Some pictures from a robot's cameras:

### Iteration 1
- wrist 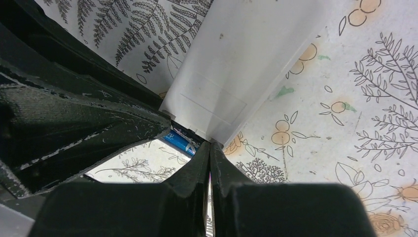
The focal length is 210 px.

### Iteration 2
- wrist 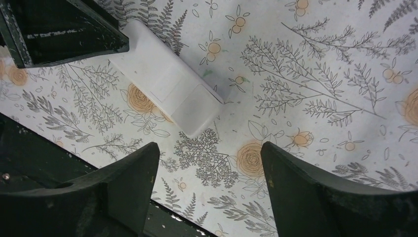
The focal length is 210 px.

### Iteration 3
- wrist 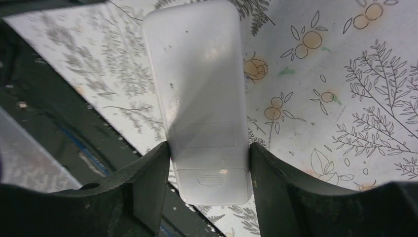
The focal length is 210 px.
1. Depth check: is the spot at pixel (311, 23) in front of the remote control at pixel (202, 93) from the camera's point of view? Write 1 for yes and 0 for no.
0
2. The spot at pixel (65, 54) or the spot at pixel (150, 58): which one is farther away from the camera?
Between the spot at pixel (65, 54) and the spot at pixel (150, 58), the object deeper in the scene is the spot at pixel (65, 54).
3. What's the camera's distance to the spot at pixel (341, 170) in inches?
The scene depth at the spot at pixel (341, 170) is 6.9 inches.
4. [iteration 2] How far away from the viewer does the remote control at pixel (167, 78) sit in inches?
The remote control at pixel (167, 78) has a depth from the camera of 8.7 inches.
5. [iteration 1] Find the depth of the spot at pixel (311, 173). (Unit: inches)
In camera coordinates, the spot at pixel (311, 173) has a depth of 6.4 inches.
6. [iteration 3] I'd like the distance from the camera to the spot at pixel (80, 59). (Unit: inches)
The image puts the spot at pixel (80, 59) at a depth of 8.7 inches.
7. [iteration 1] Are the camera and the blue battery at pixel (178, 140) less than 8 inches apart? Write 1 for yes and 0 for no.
1
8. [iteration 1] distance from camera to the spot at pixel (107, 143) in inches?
Along the camera's viewing axis, the spot at pixel (107, 143) is 4.8 inches out.
